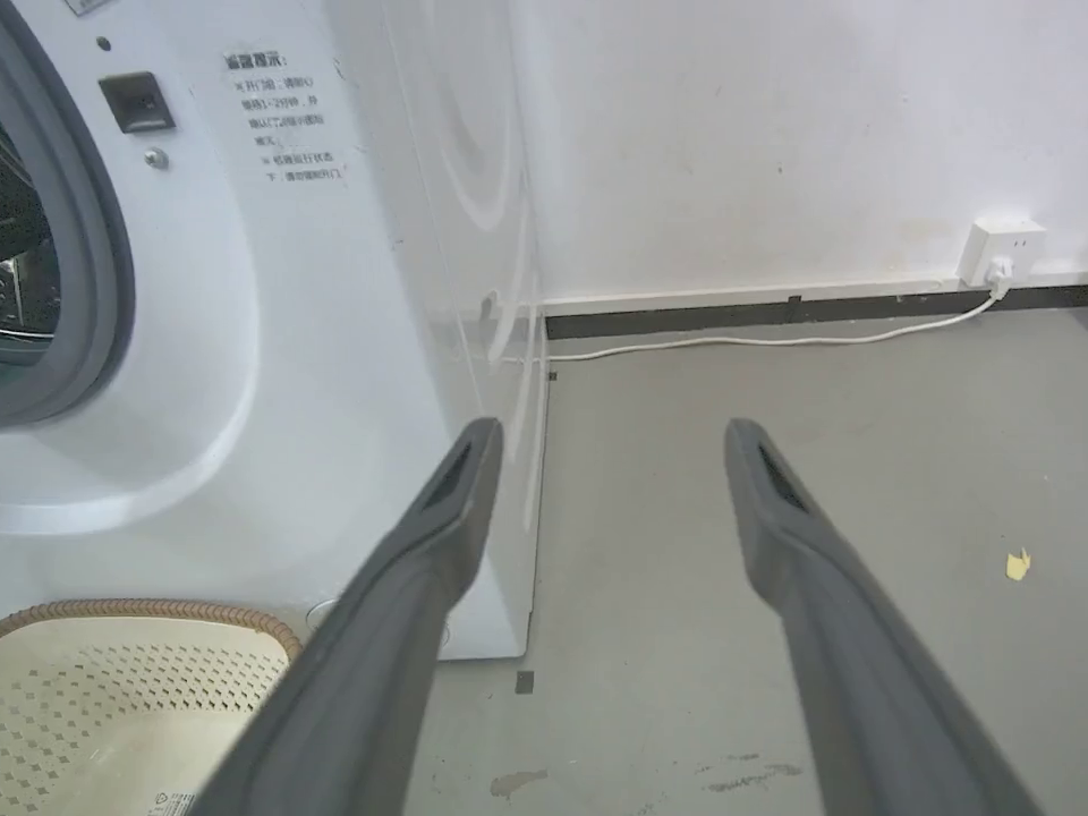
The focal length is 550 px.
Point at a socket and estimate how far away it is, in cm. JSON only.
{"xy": [1004, 236], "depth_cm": 79.2}
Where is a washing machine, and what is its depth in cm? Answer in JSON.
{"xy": [209, 309], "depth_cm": 28.0}
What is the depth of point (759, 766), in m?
0.44
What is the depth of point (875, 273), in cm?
83.9
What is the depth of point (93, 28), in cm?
20.1
